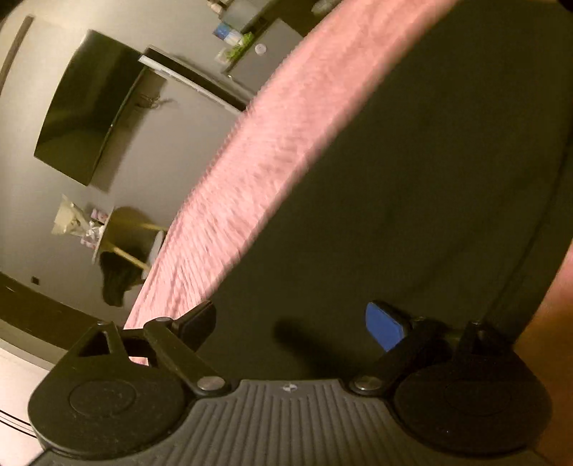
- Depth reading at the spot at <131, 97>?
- About 4.1 feet
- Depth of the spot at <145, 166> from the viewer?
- About 5.0 feet
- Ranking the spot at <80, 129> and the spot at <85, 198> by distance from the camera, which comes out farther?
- The spot at <85, 198>
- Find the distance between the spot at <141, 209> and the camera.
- About 5.5 feet
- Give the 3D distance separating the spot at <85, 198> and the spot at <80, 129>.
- About 1.7 feet
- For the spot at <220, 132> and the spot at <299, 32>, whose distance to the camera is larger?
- The spot at <220, 132>
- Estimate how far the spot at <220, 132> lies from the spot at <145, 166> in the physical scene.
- About 1.8 feet
